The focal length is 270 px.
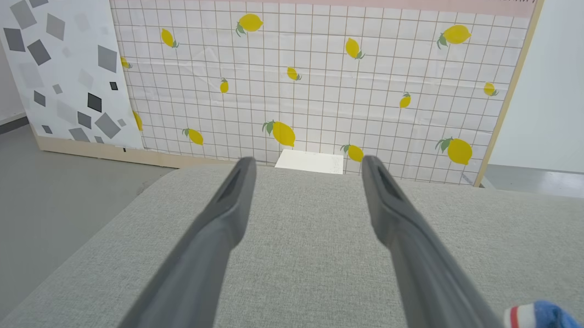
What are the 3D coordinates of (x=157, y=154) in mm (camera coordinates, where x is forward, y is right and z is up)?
(1090, -546, 41)

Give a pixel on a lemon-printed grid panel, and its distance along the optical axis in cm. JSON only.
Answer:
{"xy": [321, 79], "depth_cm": 82.5}

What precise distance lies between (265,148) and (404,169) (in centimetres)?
50.2

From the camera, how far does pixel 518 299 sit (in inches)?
9.04

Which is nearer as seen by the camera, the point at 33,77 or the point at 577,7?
the point at 577,7

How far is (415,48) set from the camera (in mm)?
736

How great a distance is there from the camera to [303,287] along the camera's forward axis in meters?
0.246

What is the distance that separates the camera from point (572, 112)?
896mm

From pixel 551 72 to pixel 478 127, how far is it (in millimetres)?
364

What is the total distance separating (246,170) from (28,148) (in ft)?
5.708

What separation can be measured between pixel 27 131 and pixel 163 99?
1.101m

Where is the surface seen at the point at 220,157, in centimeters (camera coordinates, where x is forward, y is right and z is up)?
(103.4, -27.6, 2.9)

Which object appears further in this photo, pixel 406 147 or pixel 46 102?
pixel 46 102

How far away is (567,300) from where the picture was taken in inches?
8.90

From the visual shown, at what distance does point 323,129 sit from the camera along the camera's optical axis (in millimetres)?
909

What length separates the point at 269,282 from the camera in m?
0.252

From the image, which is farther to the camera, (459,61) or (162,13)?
(162,13)

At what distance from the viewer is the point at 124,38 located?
0.863 metres
